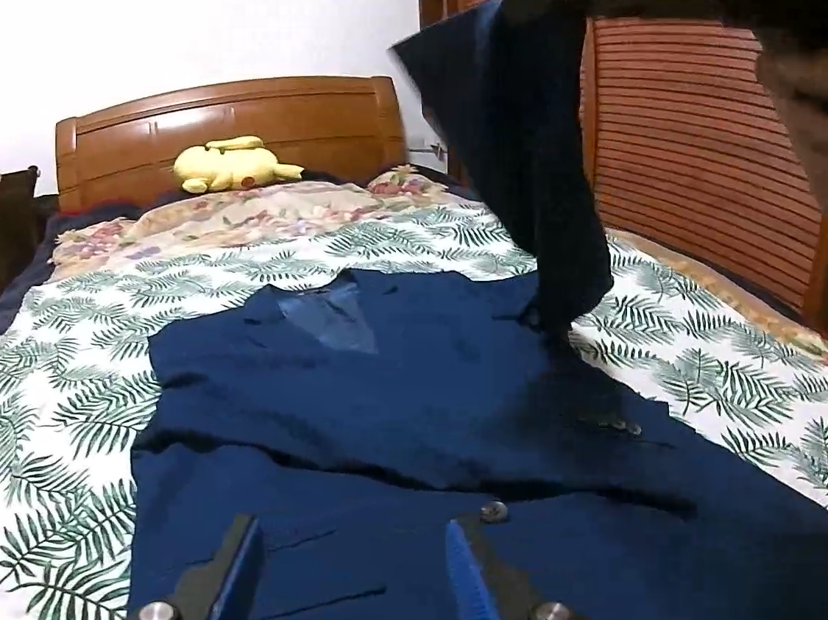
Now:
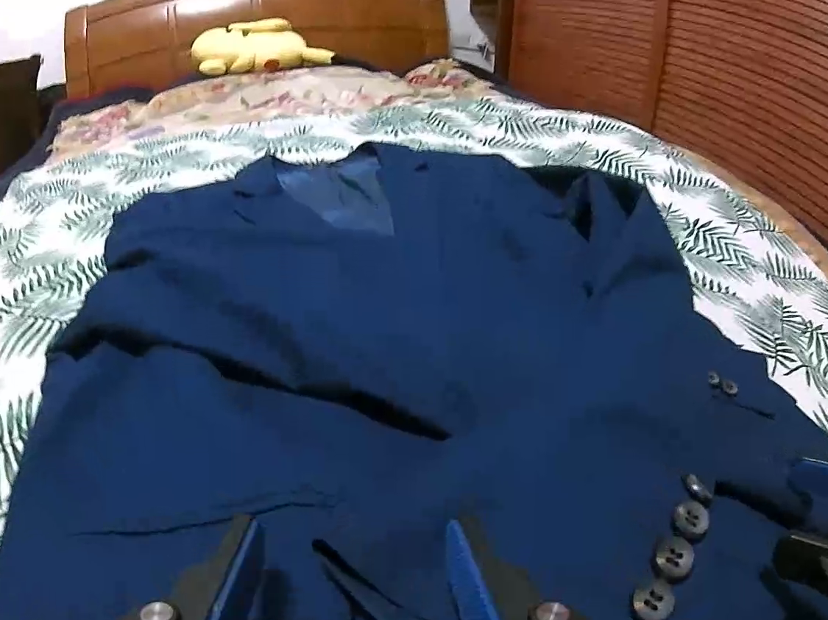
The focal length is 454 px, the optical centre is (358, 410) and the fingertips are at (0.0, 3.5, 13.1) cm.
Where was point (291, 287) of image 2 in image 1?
[311, 399]
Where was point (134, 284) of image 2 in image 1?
[191, 400]
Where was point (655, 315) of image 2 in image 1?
[577, 387]
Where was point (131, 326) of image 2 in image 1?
[199, 430]
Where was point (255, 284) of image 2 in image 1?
[285, 398]
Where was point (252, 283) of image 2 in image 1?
[282, 398]
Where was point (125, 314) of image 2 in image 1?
[189, 422]
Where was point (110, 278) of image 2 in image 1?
[167, 395]
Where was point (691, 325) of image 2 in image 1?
[608, 390]
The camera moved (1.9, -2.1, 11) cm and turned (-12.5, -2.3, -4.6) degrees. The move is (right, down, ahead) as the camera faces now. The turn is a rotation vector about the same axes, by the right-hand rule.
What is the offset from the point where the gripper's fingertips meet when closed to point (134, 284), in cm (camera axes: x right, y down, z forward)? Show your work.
Match in image 1: (191, 400)
Lens distortion: too large to triangulate
Depth ≈ 24.8 cm
Right of the camera ≈ -13.8 cm
Down from the camera ≈ -7.8 cm
Offset = (right, down, depth) - fingertips = (-13.8, -7.8, 24.8) - (0.0, 3.5, 13.1) = (-13.8, -11.3, 11.7) cm
Is that point where the fingertips would close? no
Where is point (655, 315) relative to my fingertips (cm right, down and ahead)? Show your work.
Match in image 1: (577, 387)
Lens distortion: too large to triangulate
Depth ≈ 20.0 cm
Right of the camera ≈ 15.8 cm
Down from the camera ≈ -5.1 cm
Offset = (right, down, depth) - fingertips = (15.8, -5.1, 20.0) - (0.0, 3.5, 13.1) = (15.8, -8.6, 6.9) cm
Is that point where the fingertips would close? no
